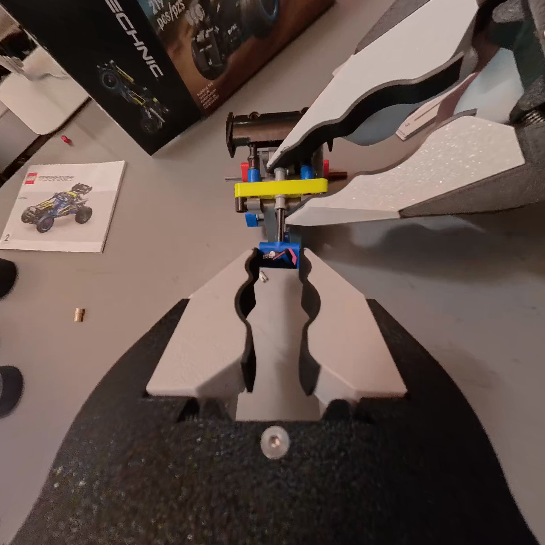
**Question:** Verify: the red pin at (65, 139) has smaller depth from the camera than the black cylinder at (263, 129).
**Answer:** No

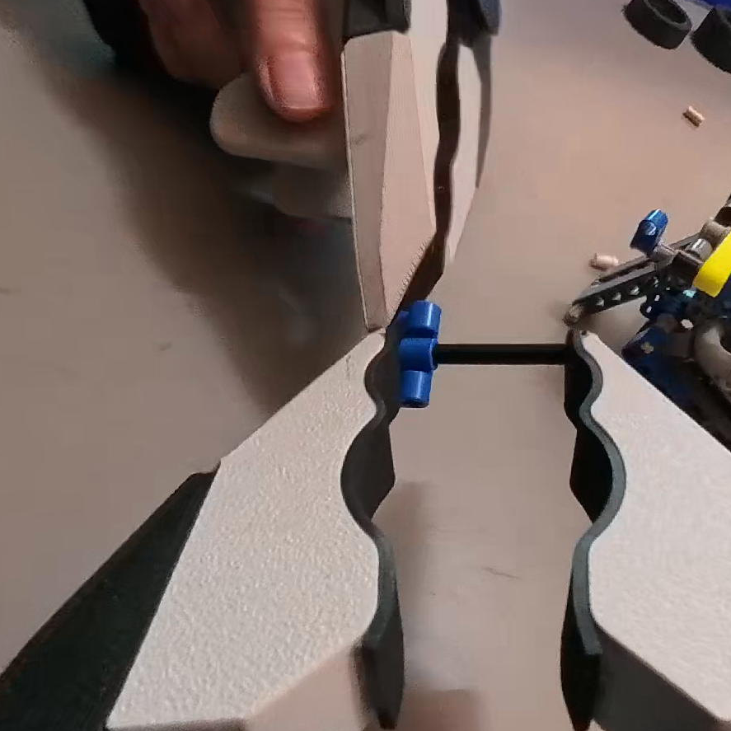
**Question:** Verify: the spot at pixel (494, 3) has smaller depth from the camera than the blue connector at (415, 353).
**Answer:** No

